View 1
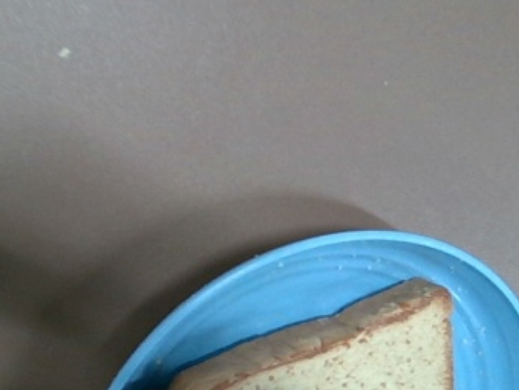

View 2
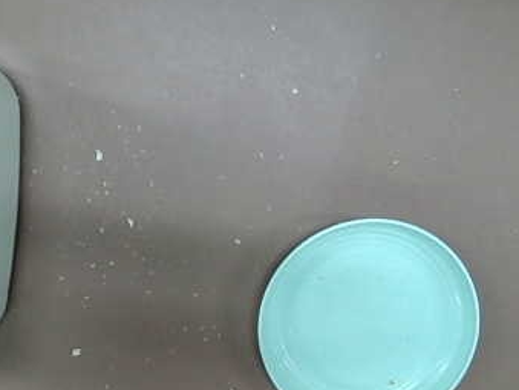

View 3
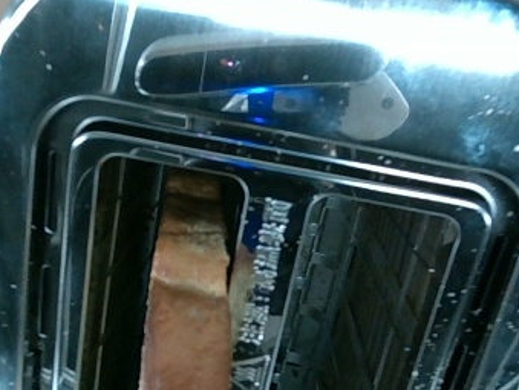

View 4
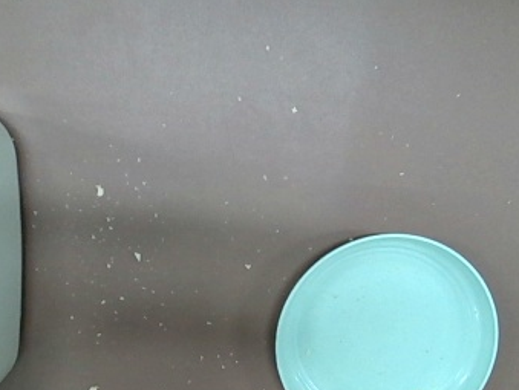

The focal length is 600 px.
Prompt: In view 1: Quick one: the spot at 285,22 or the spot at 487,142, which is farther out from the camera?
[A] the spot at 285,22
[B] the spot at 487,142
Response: B

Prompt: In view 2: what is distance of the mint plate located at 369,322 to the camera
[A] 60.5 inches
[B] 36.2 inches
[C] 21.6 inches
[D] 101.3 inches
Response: C

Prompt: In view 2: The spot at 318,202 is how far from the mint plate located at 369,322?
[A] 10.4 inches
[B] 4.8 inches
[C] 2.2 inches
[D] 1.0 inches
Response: B

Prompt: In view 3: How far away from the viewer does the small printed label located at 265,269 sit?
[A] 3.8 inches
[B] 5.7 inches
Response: B

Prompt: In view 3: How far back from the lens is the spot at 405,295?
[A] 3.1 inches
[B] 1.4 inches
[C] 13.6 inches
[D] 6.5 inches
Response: D

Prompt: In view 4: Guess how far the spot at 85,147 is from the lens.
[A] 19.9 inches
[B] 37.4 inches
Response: A

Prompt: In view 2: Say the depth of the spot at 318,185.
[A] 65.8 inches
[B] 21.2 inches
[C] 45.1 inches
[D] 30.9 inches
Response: B

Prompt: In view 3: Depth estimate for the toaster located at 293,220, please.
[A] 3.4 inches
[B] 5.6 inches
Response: B

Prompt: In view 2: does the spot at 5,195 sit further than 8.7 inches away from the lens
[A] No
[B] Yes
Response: B

